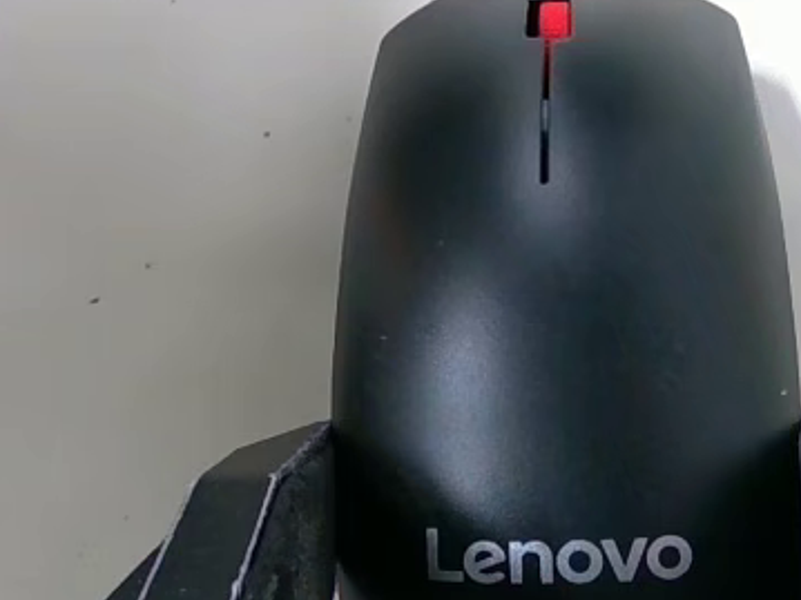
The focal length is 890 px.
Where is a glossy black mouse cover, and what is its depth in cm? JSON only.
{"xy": [570, 400], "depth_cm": 8.5}
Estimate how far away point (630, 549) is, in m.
0.081
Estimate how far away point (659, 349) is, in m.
0.087
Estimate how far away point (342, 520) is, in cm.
9.3
